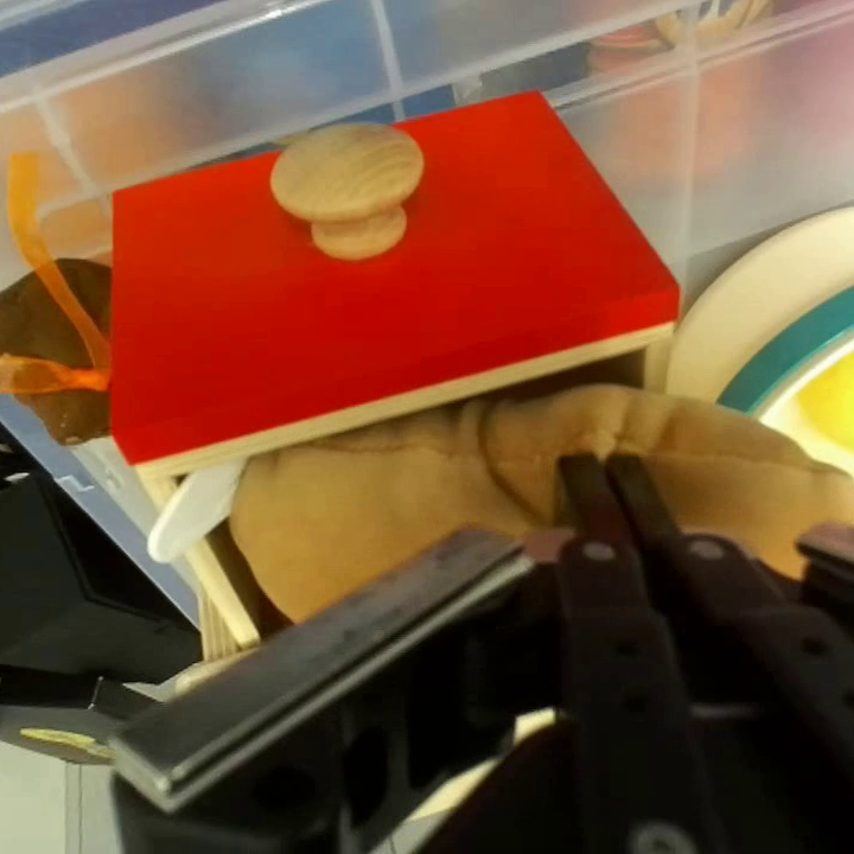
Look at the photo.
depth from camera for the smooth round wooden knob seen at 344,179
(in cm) It's about 18.1 cm away.
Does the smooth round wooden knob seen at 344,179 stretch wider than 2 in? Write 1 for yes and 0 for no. 0
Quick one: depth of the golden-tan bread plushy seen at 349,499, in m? I'd say 0.171 m.
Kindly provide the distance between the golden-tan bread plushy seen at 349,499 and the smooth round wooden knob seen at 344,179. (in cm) Straight line: 6.6 cm.
